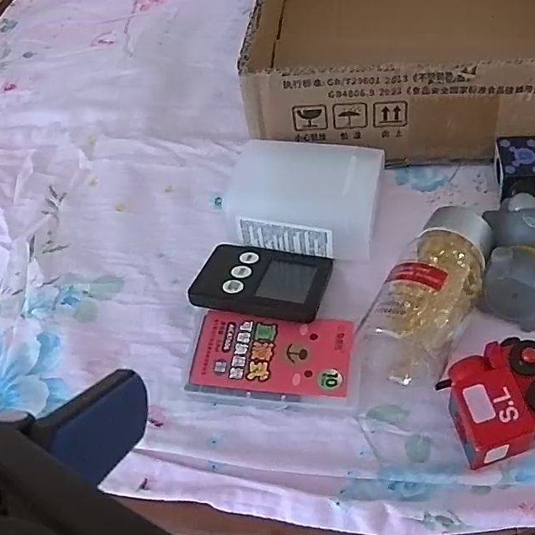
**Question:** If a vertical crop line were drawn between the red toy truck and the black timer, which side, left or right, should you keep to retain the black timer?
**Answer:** left

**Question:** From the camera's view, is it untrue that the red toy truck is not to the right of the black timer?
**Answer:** yes

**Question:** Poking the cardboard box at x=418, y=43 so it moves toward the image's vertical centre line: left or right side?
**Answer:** right

